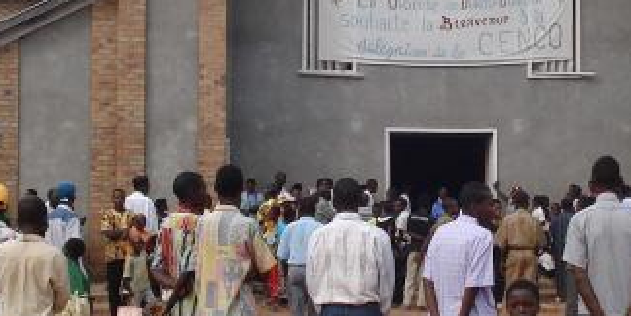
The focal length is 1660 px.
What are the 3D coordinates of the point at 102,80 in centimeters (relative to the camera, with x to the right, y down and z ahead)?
(-300, -109, 2367)

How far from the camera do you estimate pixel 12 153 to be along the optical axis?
2377 cm

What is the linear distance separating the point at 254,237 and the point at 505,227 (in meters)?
6.99

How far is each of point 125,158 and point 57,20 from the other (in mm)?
2352

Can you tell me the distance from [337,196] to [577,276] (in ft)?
4.95

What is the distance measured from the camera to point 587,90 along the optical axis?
982 inches

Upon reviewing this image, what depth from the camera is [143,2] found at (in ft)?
76.1

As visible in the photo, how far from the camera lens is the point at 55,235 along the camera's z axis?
18.8 m

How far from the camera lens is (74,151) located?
78.4 ft

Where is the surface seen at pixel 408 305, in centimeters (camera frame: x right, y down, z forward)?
(126, 200, 2276)

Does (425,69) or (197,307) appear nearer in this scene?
(197,307)

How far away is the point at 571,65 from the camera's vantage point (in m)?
24.9

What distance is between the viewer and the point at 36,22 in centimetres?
2384

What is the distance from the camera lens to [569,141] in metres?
24.9

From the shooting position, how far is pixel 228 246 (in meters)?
10.1

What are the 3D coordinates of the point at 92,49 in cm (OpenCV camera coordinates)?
(-316, -154, 2381)

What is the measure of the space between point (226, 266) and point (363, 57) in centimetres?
1474

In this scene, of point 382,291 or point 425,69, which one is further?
point 425,69

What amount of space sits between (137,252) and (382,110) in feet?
22.9

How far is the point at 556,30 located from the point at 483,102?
1541 mm

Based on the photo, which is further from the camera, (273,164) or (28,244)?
(273,164)
